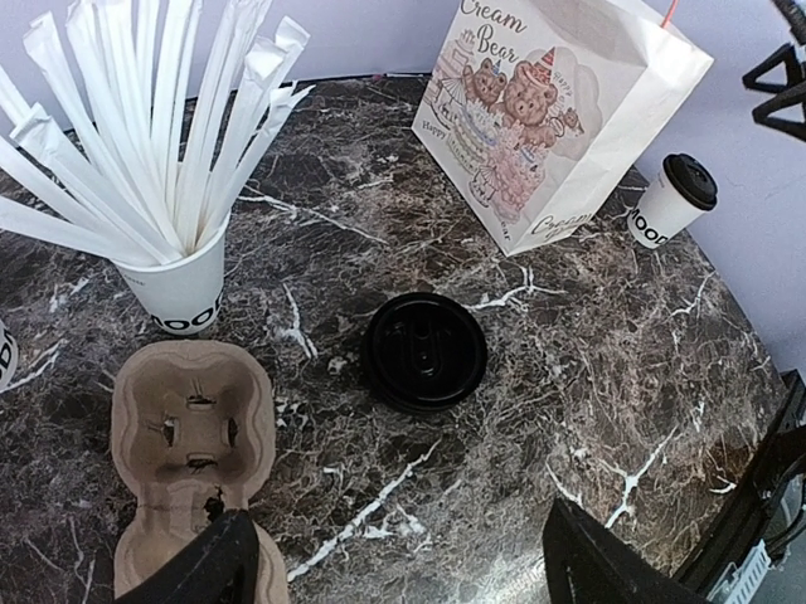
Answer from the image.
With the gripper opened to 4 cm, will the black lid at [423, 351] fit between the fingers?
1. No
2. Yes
1.

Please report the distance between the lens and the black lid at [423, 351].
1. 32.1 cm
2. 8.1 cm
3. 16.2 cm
1.

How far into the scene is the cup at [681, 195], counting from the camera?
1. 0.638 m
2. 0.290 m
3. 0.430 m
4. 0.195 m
3.

